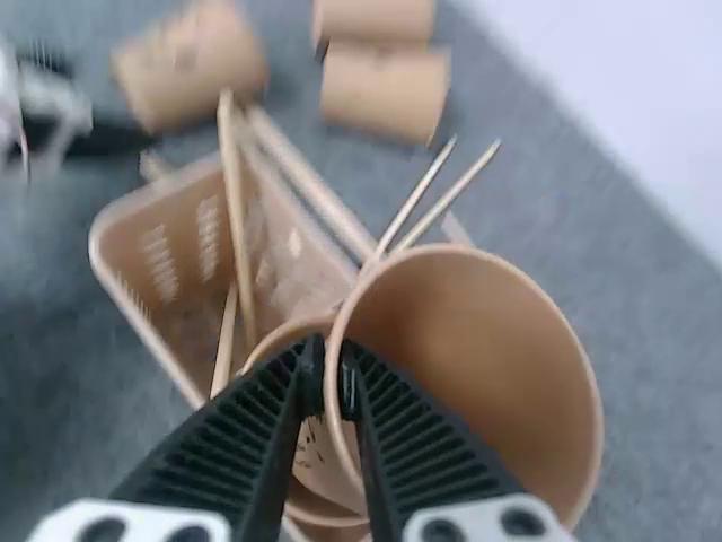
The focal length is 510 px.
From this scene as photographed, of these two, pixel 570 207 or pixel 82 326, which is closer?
pixel 82 326

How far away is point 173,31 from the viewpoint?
1.189 feet

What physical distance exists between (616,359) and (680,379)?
0.064 m

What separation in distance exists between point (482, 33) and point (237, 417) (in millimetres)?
502

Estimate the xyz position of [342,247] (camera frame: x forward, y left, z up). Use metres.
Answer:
(0.389, 0.010, 0.018)

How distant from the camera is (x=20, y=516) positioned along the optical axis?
279mm

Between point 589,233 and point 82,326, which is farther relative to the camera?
point 589,233

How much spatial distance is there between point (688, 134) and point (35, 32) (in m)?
0.535

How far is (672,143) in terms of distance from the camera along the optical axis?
0.456m

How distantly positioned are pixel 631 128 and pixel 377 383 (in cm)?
46.5

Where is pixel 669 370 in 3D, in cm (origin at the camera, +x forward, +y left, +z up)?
(43.1, -26.3, -8.3)

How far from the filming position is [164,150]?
0.376 meters

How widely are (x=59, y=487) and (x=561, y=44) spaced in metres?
0.523

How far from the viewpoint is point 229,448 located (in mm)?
94

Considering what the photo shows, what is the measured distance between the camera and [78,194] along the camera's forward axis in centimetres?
34.4

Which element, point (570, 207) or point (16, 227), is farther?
point (570, 207)

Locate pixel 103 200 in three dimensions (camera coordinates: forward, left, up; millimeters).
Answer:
(346, 170, 48)

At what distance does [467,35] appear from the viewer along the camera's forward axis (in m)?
0.498

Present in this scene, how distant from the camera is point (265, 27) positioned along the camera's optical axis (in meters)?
0.447

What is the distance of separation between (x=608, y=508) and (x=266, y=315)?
284 millimetres

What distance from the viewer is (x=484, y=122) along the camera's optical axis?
467 millimetres
